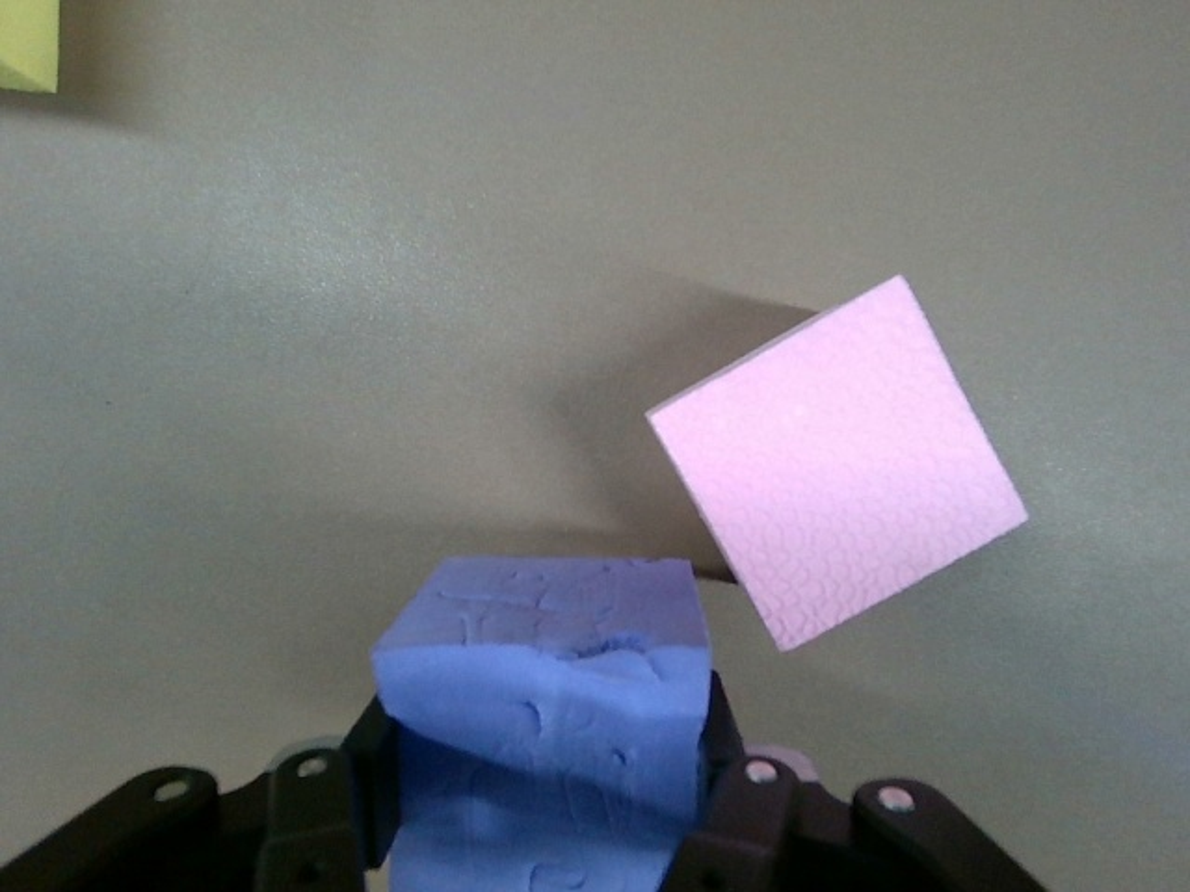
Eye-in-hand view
To grasp the pink block @ <841, 469>, what opening width is needed? In m, please.
=> 0.060 m
Distance from the yellow block @ <30, 45> to the pink block @ <841, 469>? In m, please.
=> 0.249 m
Give me the range from the camera to the pink block @ <841, 469>. In m, please.
=> 0.151 m
